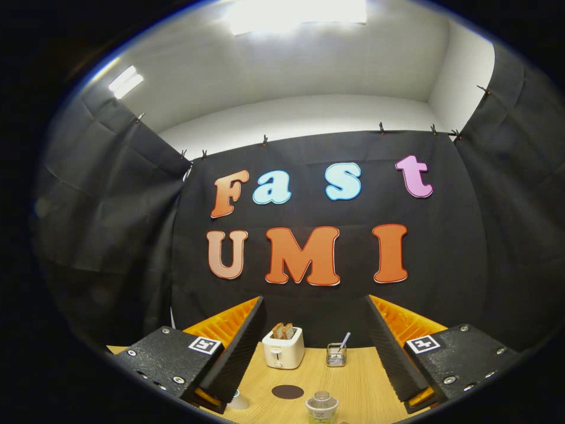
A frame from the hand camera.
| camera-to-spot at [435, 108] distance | 1.418 m |
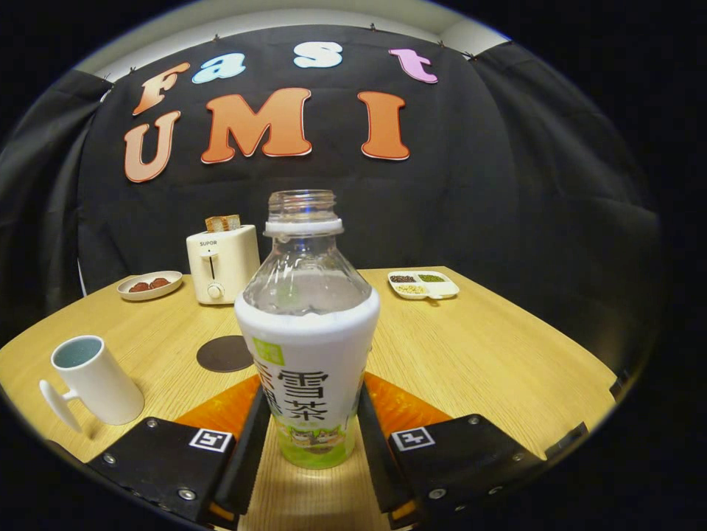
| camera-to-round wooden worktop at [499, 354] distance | 0.280 m |
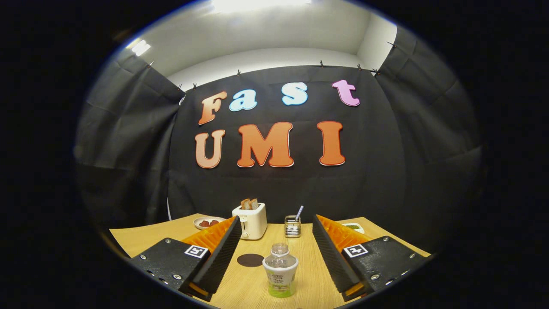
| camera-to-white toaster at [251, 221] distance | 0.505 m |
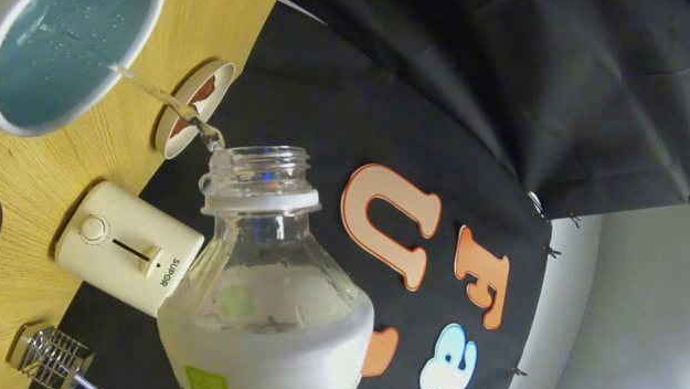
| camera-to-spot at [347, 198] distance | 0.834 m |
